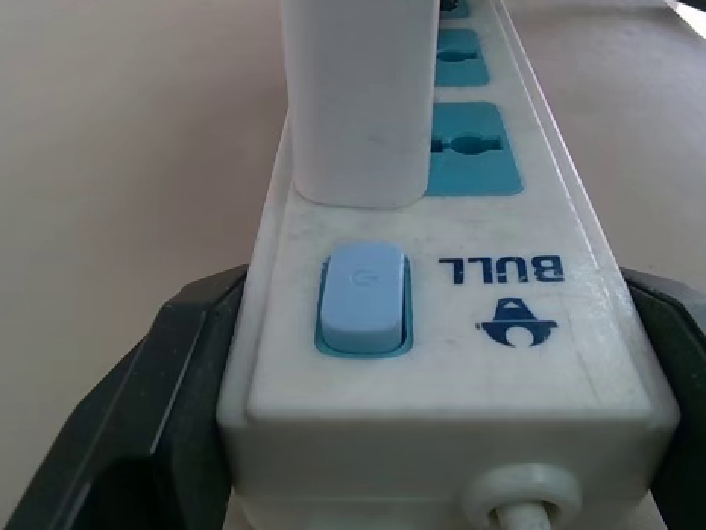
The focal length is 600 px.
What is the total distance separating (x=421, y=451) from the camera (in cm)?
7.6

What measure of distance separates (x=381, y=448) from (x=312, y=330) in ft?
0.059

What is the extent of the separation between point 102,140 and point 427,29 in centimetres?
12.8

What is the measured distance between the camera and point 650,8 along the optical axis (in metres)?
0.260

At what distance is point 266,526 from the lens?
0.092m

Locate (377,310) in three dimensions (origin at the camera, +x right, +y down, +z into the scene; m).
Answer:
(0.003, 0.006, 0.081)

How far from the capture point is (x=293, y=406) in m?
0.073

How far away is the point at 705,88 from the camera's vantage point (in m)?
0.203

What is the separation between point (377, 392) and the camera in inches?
2.94

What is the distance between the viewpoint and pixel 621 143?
0.179 metres

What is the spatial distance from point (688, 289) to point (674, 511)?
0.096 feet

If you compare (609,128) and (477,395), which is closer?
(477,395)

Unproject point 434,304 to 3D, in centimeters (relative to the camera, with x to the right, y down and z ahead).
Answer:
(1.2, 0.6, 8.6)

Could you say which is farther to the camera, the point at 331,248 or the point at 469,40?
the point at 469,40

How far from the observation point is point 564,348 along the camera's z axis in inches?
3.07

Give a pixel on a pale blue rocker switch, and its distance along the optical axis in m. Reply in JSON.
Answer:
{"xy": [362, 302], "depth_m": 0.082}

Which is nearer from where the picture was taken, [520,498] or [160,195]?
[520,498]

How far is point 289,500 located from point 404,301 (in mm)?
32
